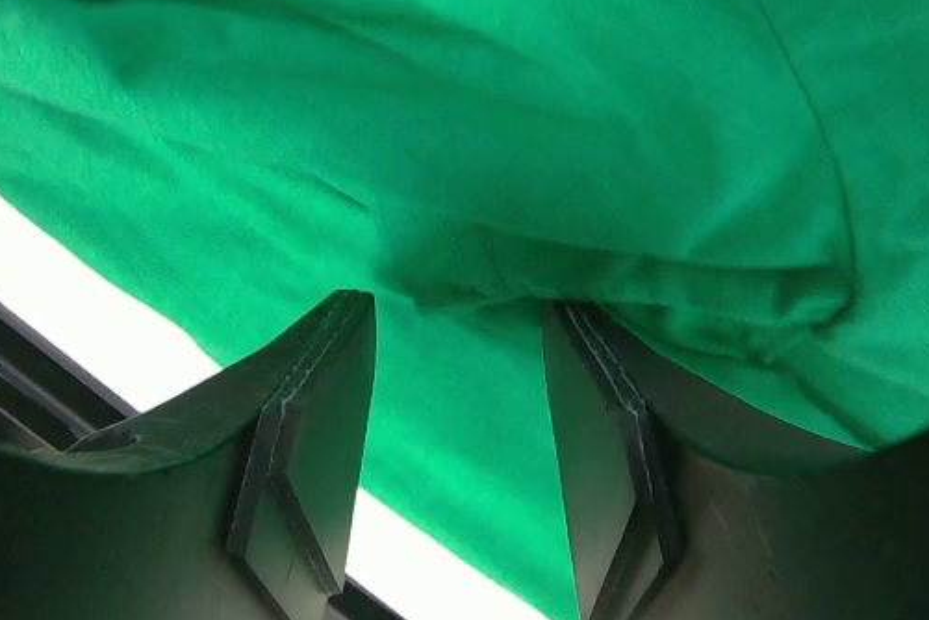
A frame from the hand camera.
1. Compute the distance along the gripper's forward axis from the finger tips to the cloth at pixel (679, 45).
Roughly 0.8 cm.
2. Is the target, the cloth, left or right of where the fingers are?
That's right.
